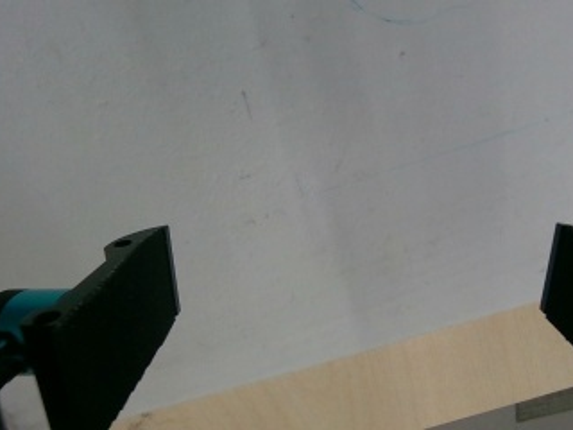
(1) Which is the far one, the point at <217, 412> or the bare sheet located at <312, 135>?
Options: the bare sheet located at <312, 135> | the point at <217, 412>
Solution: the point at <217, 412>
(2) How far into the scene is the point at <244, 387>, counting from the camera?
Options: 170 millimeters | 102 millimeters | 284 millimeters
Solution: 284 millimeters
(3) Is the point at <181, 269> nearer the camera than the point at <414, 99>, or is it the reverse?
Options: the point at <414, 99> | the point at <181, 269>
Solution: the point at <414, 99>
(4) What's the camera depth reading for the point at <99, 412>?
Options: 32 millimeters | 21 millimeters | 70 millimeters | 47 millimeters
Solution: 70 millimeters
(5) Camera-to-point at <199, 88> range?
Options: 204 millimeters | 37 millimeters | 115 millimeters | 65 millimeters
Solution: 204 millimeters
